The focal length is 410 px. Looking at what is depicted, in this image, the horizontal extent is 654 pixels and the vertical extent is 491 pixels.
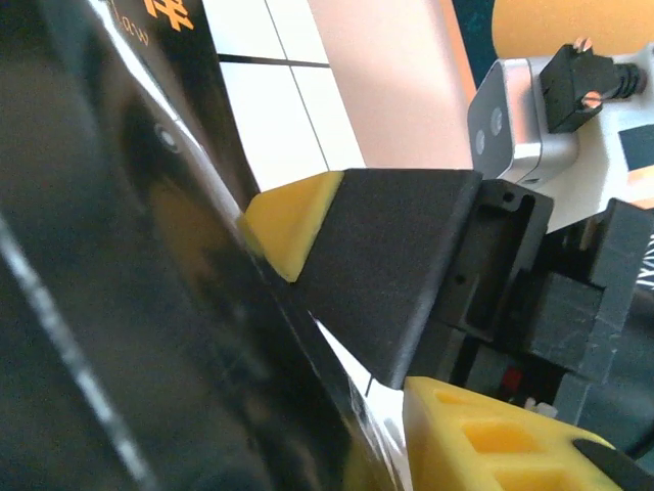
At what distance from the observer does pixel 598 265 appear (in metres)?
0.090

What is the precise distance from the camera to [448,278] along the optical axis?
0.333ft

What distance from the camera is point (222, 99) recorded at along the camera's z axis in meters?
0.157

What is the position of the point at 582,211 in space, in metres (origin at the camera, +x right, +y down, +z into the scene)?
(0.084, -0.012, 0.131)

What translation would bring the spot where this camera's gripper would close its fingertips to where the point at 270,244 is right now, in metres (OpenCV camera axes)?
(-0.017, -0.035, 0.022)

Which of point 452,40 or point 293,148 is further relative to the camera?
point 452,40

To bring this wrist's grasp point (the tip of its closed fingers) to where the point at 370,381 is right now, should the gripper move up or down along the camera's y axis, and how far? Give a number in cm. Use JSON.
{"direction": "down", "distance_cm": 4.8}

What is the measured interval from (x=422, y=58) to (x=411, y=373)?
0.373m

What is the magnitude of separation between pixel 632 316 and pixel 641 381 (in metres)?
0.017

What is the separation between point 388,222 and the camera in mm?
102

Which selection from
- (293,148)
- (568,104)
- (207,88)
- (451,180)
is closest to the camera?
(451,180)

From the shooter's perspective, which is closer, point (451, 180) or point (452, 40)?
point (451, 180)

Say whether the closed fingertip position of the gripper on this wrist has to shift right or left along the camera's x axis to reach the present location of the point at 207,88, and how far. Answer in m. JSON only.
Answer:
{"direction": "left", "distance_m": 0.045}

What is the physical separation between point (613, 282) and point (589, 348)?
0.016 metres

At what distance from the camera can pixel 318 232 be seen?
0.351 feet

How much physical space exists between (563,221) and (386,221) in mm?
77

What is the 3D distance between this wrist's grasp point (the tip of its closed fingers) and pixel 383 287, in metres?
0.028

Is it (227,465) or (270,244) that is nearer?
(227,465)

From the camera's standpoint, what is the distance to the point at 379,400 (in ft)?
0.845

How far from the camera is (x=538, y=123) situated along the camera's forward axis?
0.133m

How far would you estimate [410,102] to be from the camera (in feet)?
1.346

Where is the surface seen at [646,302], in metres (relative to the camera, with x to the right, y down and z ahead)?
(0.093, 0.016, 0.116)

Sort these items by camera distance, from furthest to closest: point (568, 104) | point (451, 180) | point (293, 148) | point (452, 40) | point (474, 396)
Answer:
point (452, 40), point (293, 148), point (568, 104), point (451, 180), point (474, 396)

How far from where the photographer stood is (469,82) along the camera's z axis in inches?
15.43

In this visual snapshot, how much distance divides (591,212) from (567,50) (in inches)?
2.00

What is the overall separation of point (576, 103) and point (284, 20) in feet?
0.702

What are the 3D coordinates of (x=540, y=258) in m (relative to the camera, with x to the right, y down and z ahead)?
(0.060, 0.003, 0.112)
